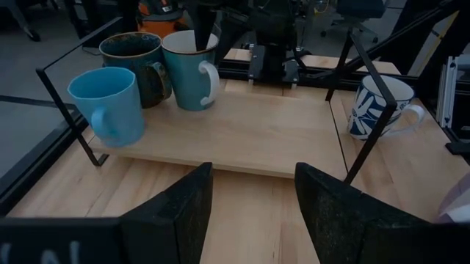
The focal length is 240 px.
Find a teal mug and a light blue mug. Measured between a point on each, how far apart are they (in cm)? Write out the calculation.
Teal mug: at (192, 69), depth ~ 37.4 cm
Light blue mug: at (103, 90), depth ~ 36.2 cm
Offset across the image ~ 13.8 cm
Depth offset = 37.4 - 36.2 = 1.2 cm
Total distance = sqrt(offset across the image**2 + depth offset**2) = sqrt(13.8**2 + 1.2**2) = 13.9 cm
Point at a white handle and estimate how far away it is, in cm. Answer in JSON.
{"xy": [206, 67], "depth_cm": 36.6}
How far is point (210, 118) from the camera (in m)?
0.431
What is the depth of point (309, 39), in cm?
307.4
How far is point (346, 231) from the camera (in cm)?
6.7
